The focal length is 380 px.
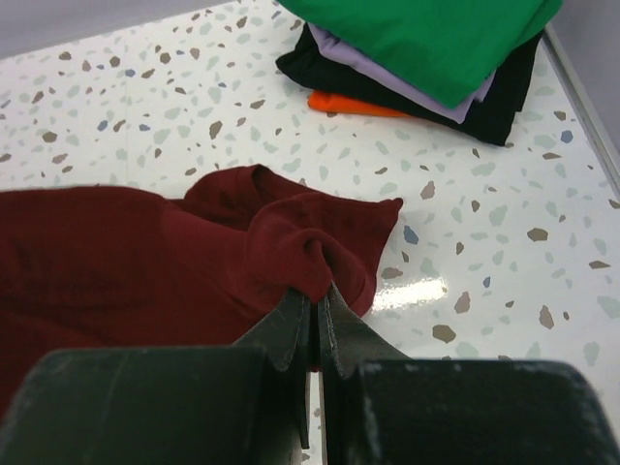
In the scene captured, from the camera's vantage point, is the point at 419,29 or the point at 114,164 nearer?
the point at 419,29

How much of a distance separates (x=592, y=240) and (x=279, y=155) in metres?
0.329

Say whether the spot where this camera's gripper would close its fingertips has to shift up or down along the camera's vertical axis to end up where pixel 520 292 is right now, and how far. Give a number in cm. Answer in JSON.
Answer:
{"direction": "down", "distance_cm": 3.3}

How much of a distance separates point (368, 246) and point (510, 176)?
0.554 ft

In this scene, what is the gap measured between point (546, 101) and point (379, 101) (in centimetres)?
18.7

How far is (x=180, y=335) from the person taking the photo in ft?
1.184

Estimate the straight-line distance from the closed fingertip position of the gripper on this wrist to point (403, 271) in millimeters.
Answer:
242

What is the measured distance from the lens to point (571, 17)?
1.455ft

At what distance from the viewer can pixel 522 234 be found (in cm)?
37.3

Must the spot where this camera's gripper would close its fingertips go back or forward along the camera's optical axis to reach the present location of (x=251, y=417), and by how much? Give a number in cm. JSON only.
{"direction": "back", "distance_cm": 11.5}

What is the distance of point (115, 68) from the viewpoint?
1.632 ft

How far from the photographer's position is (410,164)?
1.342 feet

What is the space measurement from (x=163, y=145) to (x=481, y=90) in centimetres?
35.5

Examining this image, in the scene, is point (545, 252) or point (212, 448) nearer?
point (212, 448)

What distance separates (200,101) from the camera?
46.6 cm

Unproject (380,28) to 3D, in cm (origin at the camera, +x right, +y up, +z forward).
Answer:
(5.6, 18.9, 34.0)

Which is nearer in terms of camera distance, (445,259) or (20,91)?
(445,259)

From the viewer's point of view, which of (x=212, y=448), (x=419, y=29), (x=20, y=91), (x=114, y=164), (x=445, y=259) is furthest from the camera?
(x=20, y=91)

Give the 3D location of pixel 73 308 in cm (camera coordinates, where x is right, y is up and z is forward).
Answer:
(-24.4, -7.0, 37.5)

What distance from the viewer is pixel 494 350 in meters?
0.343

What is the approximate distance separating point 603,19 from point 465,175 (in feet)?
0.759

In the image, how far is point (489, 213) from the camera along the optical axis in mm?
383

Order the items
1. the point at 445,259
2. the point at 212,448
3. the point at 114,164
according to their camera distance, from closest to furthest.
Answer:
the point at 212,448
the point at 445,259
the point at 114,164

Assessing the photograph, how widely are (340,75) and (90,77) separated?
1.122 feet

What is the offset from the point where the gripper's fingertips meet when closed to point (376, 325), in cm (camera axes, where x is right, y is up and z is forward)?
(5.7, -6.5, 21.2)

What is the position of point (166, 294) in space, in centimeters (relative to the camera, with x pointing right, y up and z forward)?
(-14.7, -5.4, 36.9)

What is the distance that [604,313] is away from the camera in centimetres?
34.2
